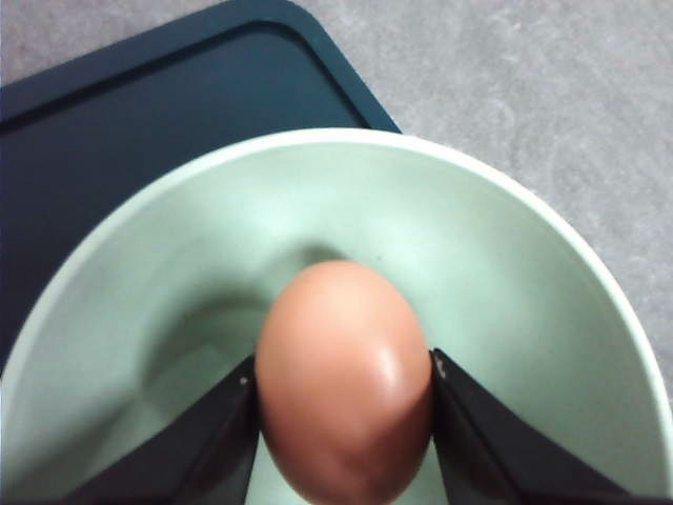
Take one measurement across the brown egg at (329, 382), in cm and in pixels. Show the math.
Real span: about 3.8 cm
Opposite edges: (258, 382), (429, 382)
Apparent span = 429 - 258 = 171 px
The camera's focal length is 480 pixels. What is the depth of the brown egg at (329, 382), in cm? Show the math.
Depth = focal length * real span / apparent span = 480 * 3.8 / 171 = 10.7 cm
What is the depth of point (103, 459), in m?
0.106
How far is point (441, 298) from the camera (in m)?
0.149
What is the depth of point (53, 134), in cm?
16.3
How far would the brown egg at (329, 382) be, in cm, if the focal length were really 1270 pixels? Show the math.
Depth = focal length * real span / apparent span = 1270 * 3.8 / 171 = 28.2 cm
